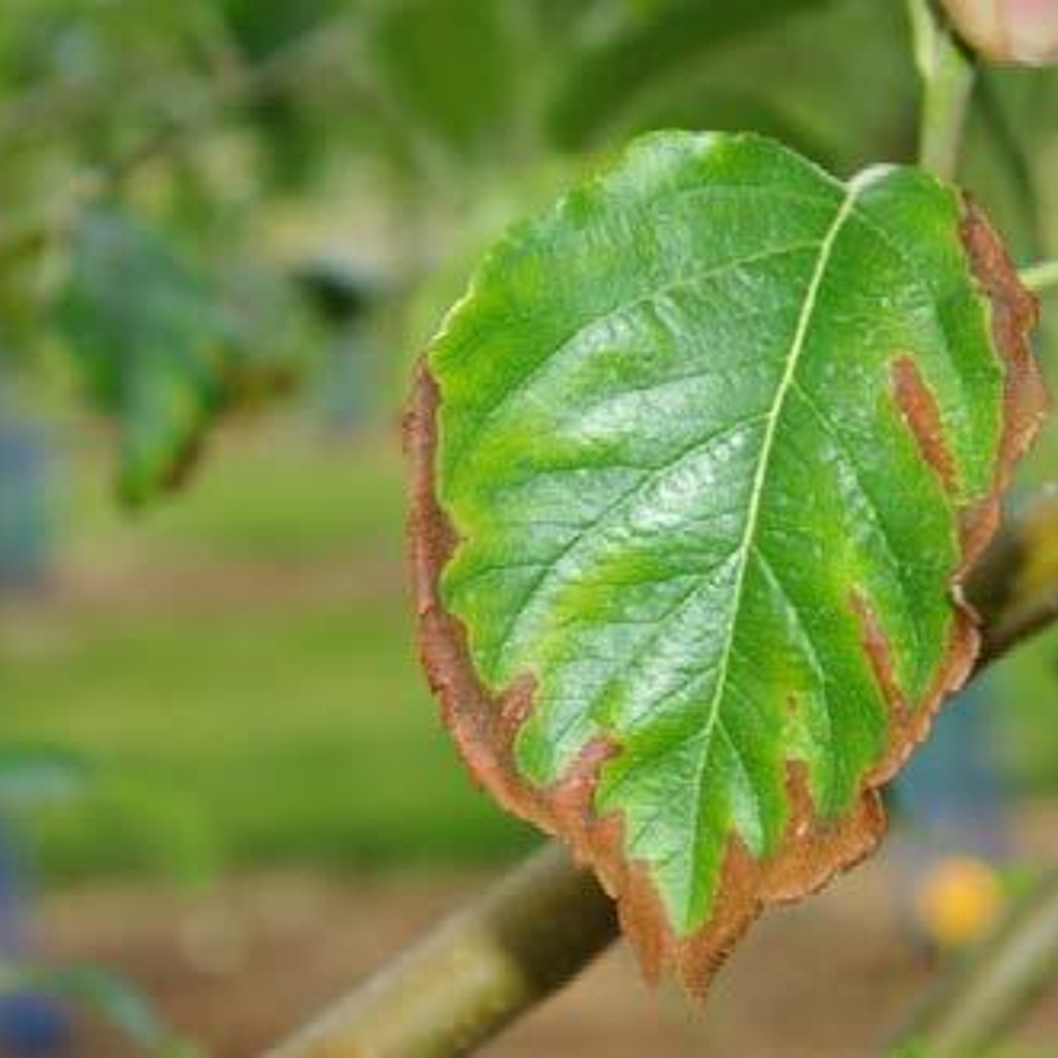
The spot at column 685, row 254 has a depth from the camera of 40.9 centimetres.
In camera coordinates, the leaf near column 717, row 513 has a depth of 40.2 centimetres.
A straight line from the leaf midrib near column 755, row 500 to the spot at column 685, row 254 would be 2.5 centimetres long.
